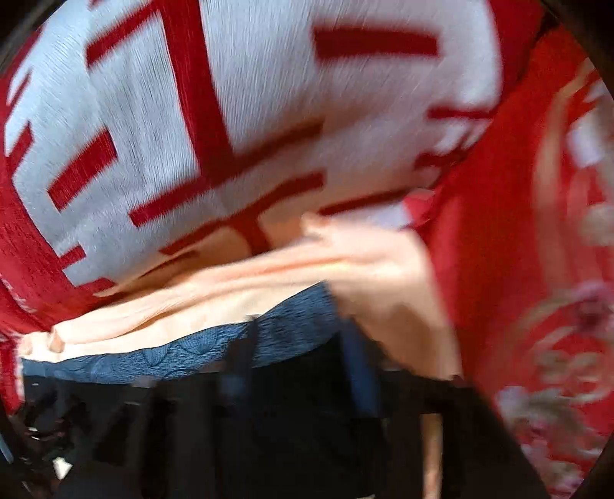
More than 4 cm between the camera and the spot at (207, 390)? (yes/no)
yes
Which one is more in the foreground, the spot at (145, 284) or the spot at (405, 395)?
the spot at (405, 395)
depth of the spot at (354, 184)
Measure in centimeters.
16 cm
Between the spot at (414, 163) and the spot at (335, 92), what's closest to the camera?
the spot at (335, 92)
